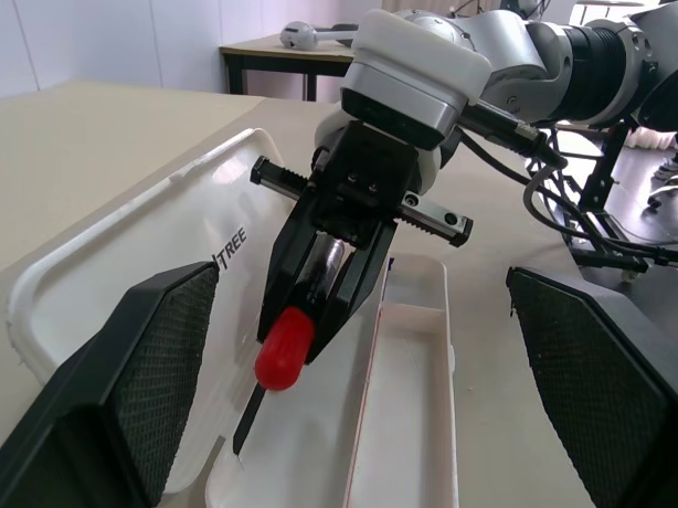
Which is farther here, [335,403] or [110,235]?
[335,403]

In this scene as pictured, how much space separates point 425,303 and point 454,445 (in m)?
0.108

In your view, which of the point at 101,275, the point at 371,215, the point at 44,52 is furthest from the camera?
the point at 44,52

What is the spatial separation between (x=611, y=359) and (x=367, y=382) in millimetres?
148

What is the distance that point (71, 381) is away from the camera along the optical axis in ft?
0.189

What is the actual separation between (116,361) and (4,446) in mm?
15

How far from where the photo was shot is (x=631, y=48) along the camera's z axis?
25.3 cm

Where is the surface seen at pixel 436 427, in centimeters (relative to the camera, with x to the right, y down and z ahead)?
(4.2, 7.5, 18.7)

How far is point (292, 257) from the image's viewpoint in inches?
6.93

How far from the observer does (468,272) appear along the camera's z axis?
31.3 centimetres

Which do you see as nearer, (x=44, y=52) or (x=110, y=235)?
(x=110, y=235)

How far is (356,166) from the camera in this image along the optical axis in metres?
0.184

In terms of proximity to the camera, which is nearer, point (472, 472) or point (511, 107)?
point (472, 472)

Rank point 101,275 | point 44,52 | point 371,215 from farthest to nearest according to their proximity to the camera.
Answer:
point 44,52
point 371,215
point 101,275

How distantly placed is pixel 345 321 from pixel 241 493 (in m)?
0.073

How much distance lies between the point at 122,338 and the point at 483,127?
151 mm

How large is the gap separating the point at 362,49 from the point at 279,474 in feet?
0.521

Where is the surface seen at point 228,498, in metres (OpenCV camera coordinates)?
(-0.040, 0.088, 0.154)

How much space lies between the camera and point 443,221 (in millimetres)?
186

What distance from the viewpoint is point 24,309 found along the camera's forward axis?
110mm

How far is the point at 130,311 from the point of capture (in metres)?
0.070

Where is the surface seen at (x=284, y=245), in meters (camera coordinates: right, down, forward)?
(-0.022, -0.003, 0.179)

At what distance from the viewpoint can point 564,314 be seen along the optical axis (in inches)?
3.10
